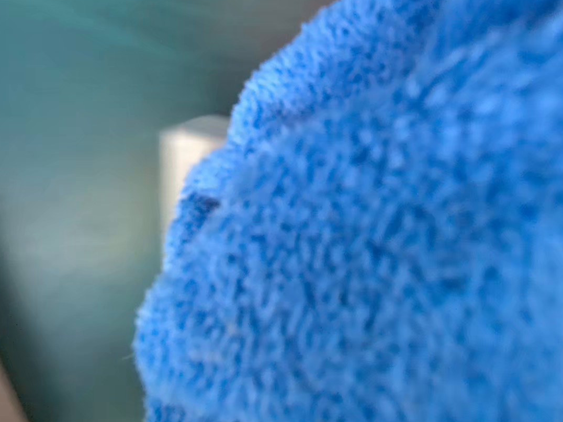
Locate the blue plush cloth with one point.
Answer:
[450, 242]

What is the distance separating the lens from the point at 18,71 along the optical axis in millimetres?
121

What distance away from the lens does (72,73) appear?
0.116 meters

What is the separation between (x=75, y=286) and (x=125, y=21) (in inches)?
3.52

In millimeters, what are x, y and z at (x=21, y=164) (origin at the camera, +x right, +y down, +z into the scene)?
(-86, -14, 131)

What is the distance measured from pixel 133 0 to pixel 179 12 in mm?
14

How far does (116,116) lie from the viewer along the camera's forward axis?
0.381ft

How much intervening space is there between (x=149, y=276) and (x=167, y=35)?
0.073 m

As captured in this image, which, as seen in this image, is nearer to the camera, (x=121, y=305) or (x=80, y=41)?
(x=80, y=41)

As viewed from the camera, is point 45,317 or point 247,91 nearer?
point 247,91

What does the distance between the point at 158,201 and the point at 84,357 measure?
78mm

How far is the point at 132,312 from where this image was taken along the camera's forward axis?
0.137 meters

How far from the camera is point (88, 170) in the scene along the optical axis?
0.125 m

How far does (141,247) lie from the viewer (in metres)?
0.127

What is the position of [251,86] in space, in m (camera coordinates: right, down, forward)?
(-0.006, -0.024, 0.075)

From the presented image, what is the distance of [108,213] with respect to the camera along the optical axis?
0.417ft

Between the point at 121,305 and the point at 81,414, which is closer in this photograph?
the point at 121,305

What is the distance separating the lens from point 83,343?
0.149 m
